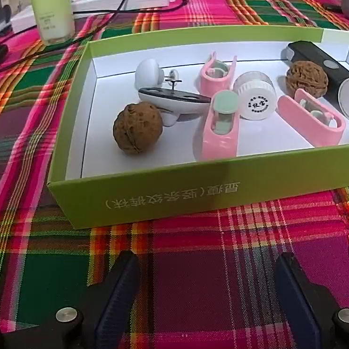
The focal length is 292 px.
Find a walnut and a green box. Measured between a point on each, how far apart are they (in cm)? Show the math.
Walnut: at (137, 127), depth ≈ 14.8 cm
Green box: at (159, 193), depth ≈ 12.3 cm
Gap in the image plane ≈ 3.8 cm
Depth gap = 14.8 − 12.3 = 2.5 cm
Distance = √(gap in the image plane² + depth gap²) = √(3.8² + 2.5²) = 4.5 cm
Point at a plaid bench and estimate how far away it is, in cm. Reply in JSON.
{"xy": [231, 288], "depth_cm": 11.9}
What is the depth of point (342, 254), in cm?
12.8
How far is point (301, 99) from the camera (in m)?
0.185
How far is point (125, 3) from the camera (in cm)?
34.1
